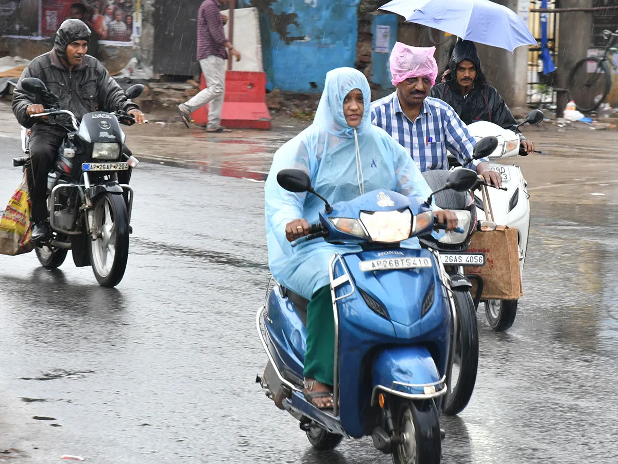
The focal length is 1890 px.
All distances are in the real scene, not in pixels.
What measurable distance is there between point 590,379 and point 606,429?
1.46 m

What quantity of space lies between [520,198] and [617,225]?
266 inches

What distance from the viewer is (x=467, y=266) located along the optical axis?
9878 mm

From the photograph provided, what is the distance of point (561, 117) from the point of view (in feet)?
124

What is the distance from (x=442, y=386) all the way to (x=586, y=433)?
2118 millimetres

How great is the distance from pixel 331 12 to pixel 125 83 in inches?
187

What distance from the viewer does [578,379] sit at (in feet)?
33.9

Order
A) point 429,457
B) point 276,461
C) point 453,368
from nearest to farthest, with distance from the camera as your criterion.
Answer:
point 429,457 → point 276,461 → point 453,368

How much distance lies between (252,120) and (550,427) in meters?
24.2

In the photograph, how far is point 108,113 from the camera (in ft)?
46.0

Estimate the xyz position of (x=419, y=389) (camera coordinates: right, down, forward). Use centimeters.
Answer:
(39, 55, 665)

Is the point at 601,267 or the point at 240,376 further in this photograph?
the point at 601,267

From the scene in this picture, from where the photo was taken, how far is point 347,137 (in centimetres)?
814

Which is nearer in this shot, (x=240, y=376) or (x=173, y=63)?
(x=240, y=376)

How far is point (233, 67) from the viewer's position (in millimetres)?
36511

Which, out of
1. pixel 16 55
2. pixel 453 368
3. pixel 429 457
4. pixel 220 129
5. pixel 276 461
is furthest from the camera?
pixel 16 55

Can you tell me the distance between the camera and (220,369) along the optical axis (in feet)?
33.8

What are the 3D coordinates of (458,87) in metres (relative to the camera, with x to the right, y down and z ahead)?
(1.04, -1.01, 13.22)

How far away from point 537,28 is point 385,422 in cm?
3359

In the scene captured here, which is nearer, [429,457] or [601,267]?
[429,457]

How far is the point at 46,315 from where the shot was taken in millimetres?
12170

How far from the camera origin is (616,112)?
39026 millimetres

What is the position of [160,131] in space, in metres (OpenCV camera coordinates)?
(-2.47, -1.68, 31.57)
